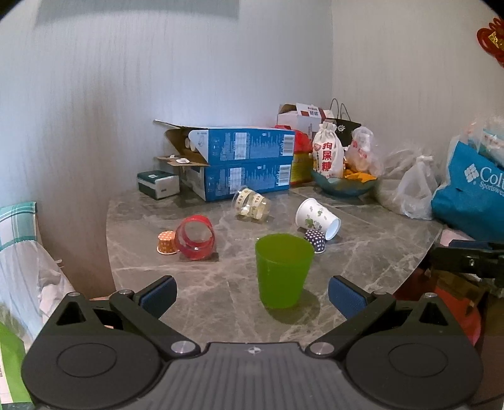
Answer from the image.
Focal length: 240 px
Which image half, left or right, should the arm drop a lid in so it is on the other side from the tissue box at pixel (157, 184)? Right.
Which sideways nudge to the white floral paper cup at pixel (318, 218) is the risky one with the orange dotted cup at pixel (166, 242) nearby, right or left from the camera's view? Left.
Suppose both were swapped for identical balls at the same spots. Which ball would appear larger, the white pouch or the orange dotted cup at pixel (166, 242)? The orange dotted cup.
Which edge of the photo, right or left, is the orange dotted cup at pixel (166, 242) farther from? Right.
